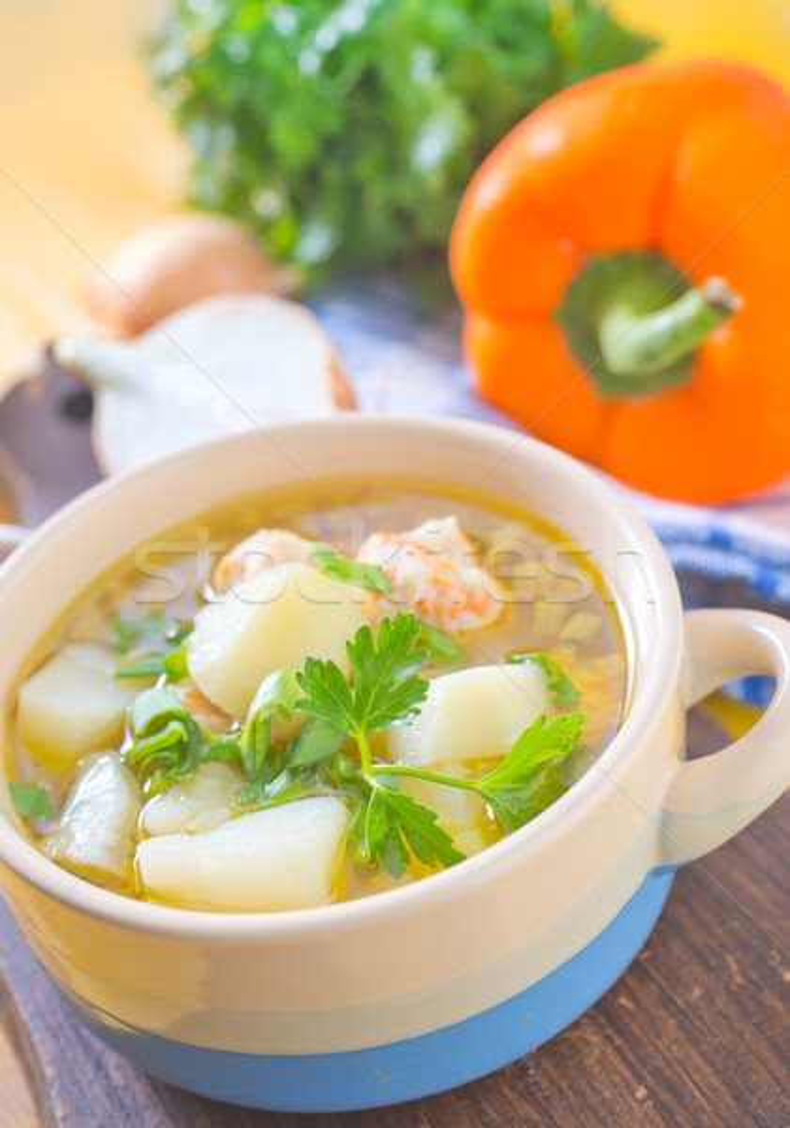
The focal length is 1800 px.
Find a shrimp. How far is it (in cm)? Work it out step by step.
Position in the image: (435, 576)
Opposite edges: (367, 538), (501, 613)
Size in pixels = sqrt((501 - 367)^2 + (613 - 538)^2) = 154 px
Actual size ≈ 2.9 cm
Distance from the camera = focal length * actual size / size in pixels = 1800 * 2.9 / 154 = 33.9 cm
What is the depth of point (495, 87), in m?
0.55
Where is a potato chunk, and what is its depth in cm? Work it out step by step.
Position in the image: (252, 860)
Opposite edges: (142, 880), (341, 843)
Size in pixels = sqrt((341 - 142)^2 + (880 - 843)^2) = 202 px
Actual size ≈ 3.2 cm
Distance from the camera = focal length * actual size / size in pixels = 1800 * 3.2 / 202 = 28.5 cm
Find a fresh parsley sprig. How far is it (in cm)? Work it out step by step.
Position in the image: (392, 707)
Opposite edges: (309, 658), (516, 828)
Size in pixels = sqrt((516 - 309)^2 + (828 - 658)^2) = 268 px
Actual size ≈ 4.4 cm
Distance from the camera = focal length * actual size / size in pixels = 1800 * 4.4 / 268 = 29.6 cm
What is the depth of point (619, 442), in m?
0.49
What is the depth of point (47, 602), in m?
0.34
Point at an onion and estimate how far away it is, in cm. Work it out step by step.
Position in the image: (179, 271)
Opposite edges: (85, 294), (262, 252)
Size in pixels = sqrt((262 - 85)^2 + (294 - 252)^2) = 182 px
Actual size ≈ 5.8 cm
Distance from the camera = focal length * actual size / size in pixels = 1800 * 5.8 / 182 = 57.4 cm
